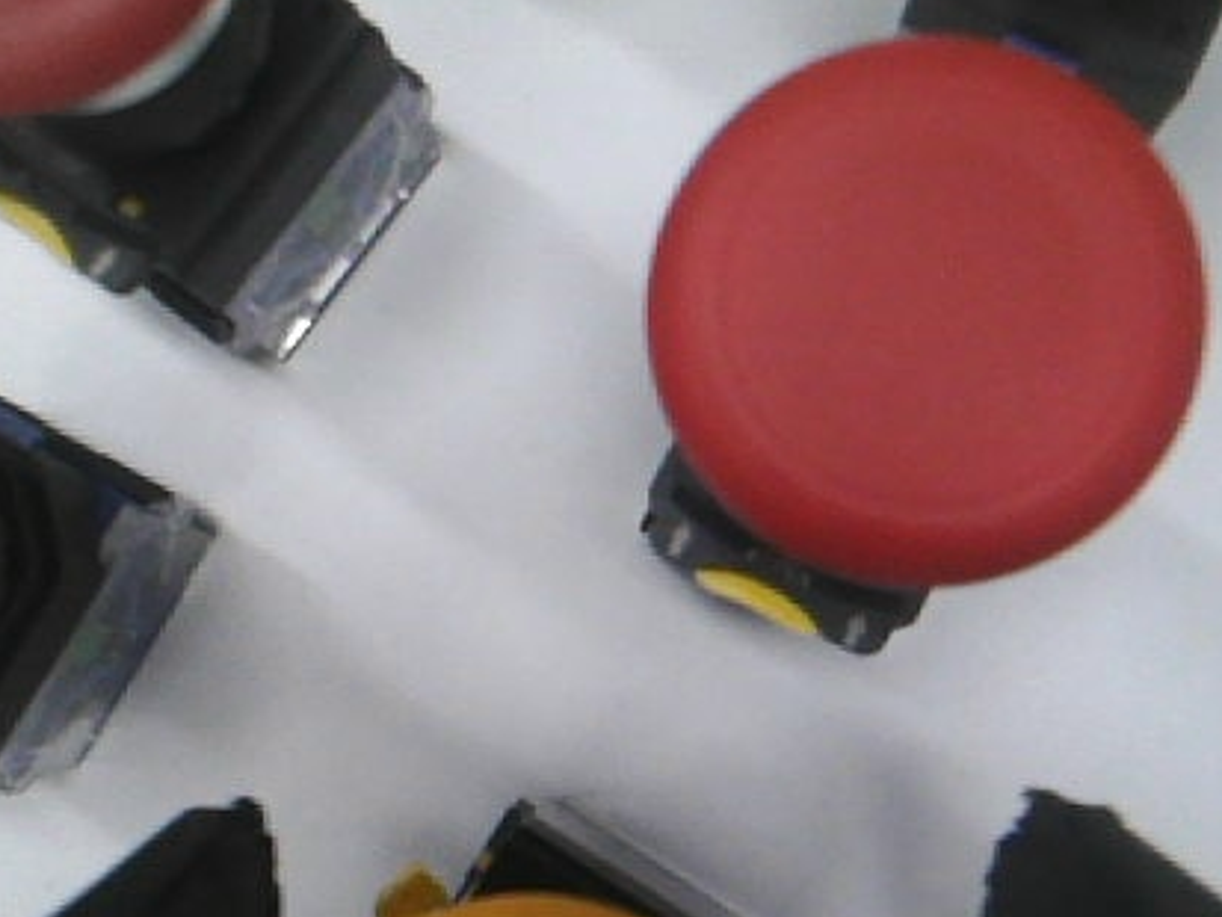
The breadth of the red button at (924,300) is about 38 mm.
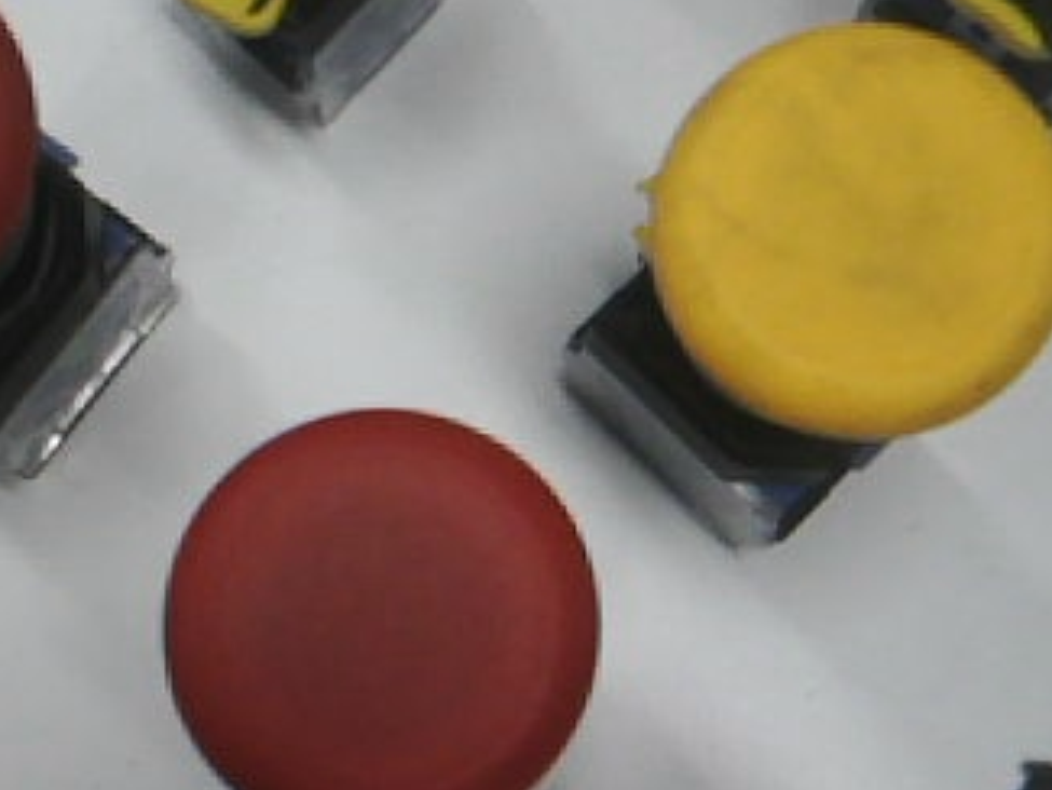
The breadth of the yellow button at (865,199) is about 38 mm.
